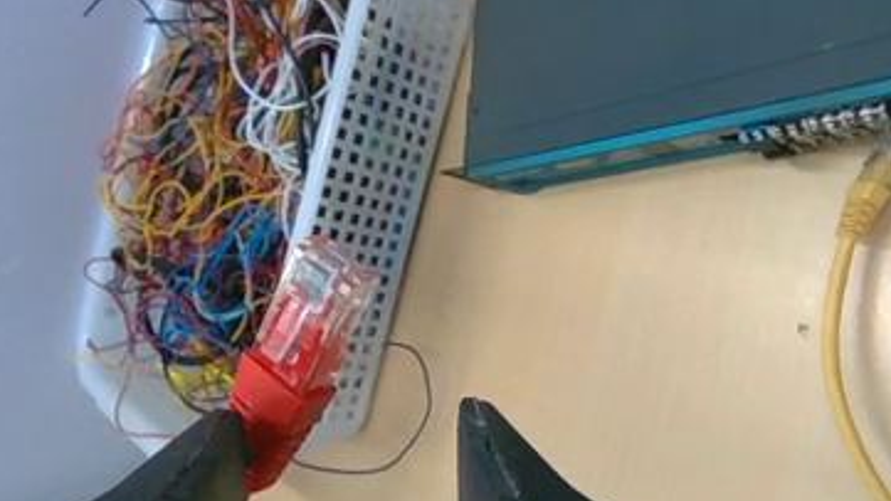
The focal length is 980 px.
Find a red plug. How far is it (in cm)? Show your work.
Pixel: (285, 386)
Opposite edges: (253, 350), (337, 387)
Size in pixels = sqrt((337 - 253)^2 + (387 - 350)^2) = 92 px
Physical size ≈ 1.4 cm
Depth = focal length * physical size / size in pixels = 980 * 1.4 / 92 = 14.9 cm
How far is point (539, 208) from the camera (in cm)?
51.2
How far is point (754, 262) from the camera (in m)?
0.414
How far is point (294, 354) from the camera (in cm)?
14.5
